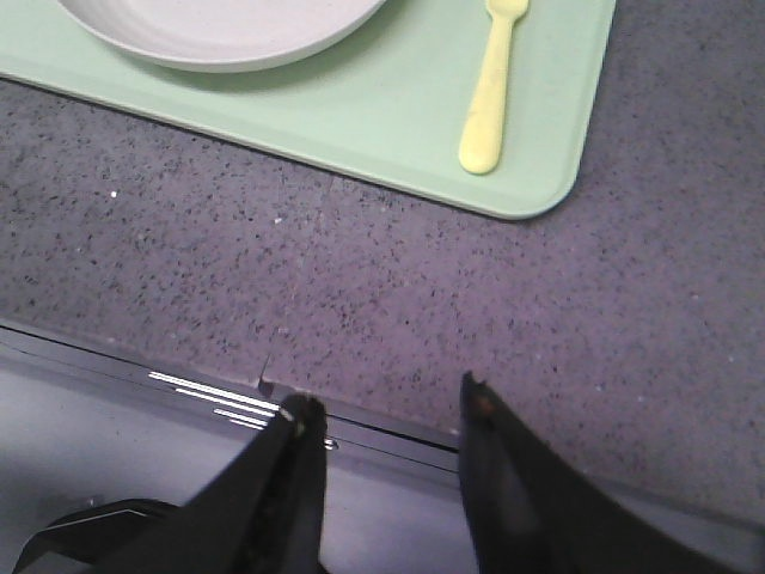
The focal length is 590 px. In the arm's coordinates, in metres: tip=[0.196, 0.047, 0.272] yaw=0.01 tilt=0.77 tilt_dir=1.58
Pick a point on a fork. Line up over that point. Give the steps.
Fork: pixel (482, 132)
Going straight down, the gripper lands at: (392, 488)
Offset right in the image ≈ 0.053 m
Offset up in the image ≈ 0.181 m
Image right, in the arm's axes = (cos(yaw), sin(yaw)) = (cos(0.01), sin(0.01)) = (1.000, 0.010)
Image up, in the arm's axes = (-sin(yaw), cos(yaw)) = (-0.010, 1.000)
Move = offset right · image right + offset up · image up = 0.053 · (1.000, 0.010) + 0.181 · (-0.010, 1.000) = (0.051, 0.182) m
Goal = tip + move = (0.196, 0.047) + (0.051, 0.182) = (0.247, 0.229) m
Distance to move = √(0.051² + 0.182²) = 0.189 m
Lined up before the move (within 0.02 m)? 0.189 ≥ 0.02, so no
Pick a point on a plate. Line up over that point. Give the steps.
Plate: pixel (184, 35)
Going straight down, the gripper lands at: (392, 488)
Offset right in the image ≈ -0.116 m
Offset up in the image ≈ 0.249 m
Image right, in the arm's axes = (cos(yaw), sin(yaw)) = (cos(0.01), sin(0.01)) = (1.000, 0.010)
Image up, in the arm's axes = (-sin(yaw), cos(yaw)) = (-0.010, 1.000)
Move = offset right · image right + offset up · image up = -0.116 · (1.000, 0.010) + 0.249 · (-0.010, 1.000) = (-0.118, 0.248) m
Goal = tip + move = (0.196, 0.047) + (-0.118, 0.248) = (0.078, 0.295) m
Distance to move = √((-0.118)² + 0.248²) = 0.275 m
Lined up before the move (within 0.02 m)? 0.275 ≥ 0.02, so no
